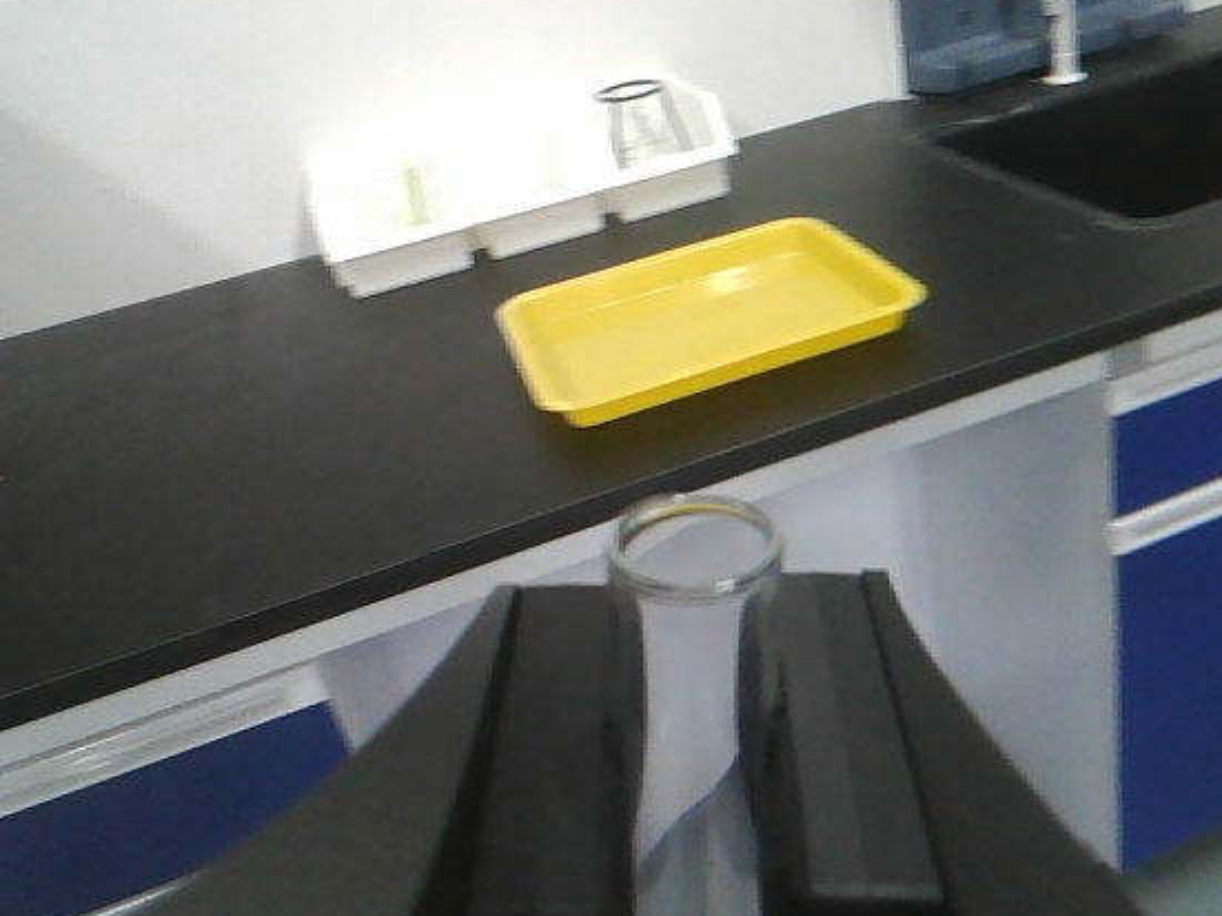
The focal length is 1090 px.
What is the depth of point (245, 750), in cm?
77.6
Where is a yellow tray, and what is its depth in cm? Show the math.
Pixel: (628, 338)
Endpoints: (520, 371), (882, 258)
Span in pixels = sqrt((882 - 520)^2 + (371 - 258)^2) = 379 px
Actual span: about 33.2 cm
Distance from the camera = focal length * actual span / span in pixels = 1090 * 33.2 / 379 = 95.5 cm
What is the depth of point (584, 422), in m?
0.846
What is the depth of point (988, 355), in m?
0.844
